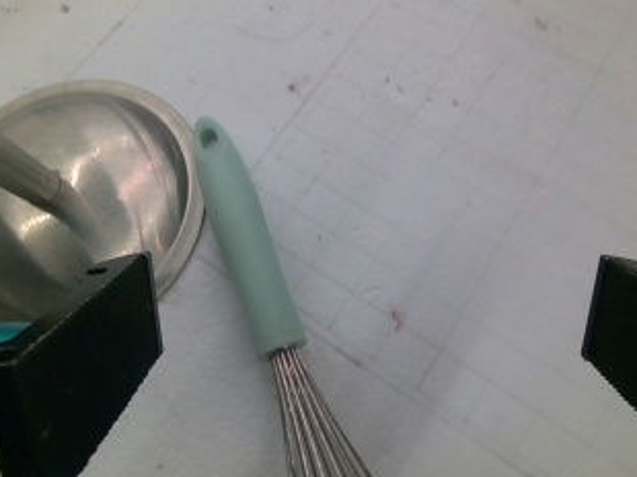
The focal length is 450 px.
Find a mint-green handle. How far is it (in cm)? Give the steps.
Pixel: (235, 210)
Endpoints: (218, 242), (265, 226)
Size in pixels = √((265 - 218)² + (242 - 226)²) = 50 px
True size ≈ 2.3 cm
Depth = focal length · true size / size in pixels = 450 · 2.3 / 50 = 20.7 cm
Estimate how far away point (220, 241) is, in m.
0.20
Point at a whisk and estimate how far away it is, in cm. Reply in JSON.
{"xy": [325, 463], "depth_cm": 18.5}
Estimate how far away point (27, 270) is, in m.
0.21
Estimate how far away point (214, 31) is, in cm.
26.1
